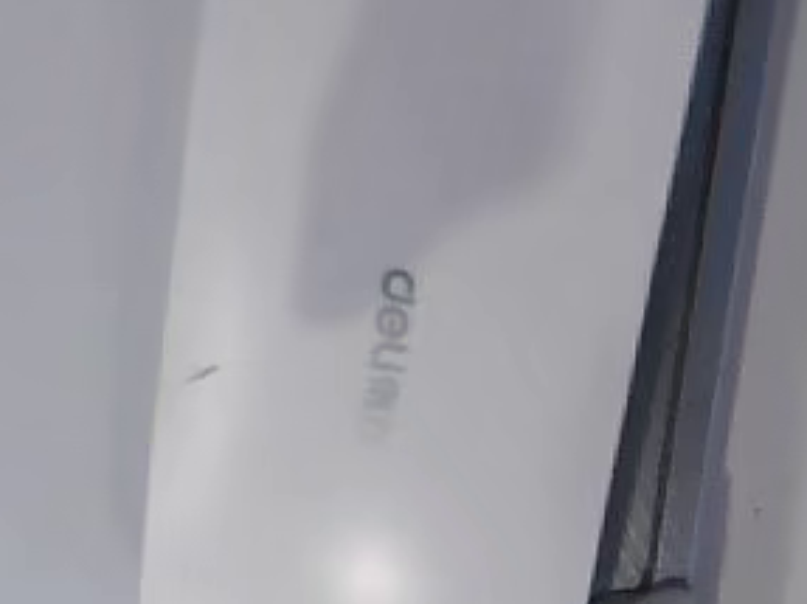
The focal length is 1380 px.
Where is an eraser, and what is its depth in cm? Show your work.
Location: (423, 321)
Edges: (169, 291), (638, 346)
Apparent size = sqrt((638 - 169)^2 + (346 - 291)^2) = 472 px
True size: about 6.1 cm
Depth = focal length * true size / apparent size = 1380 * 6.1 / 472 = 17.8 cm
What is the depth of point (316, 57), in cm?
17.1
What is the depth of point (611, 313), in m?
0.170
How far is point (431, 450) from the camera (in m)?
0.177
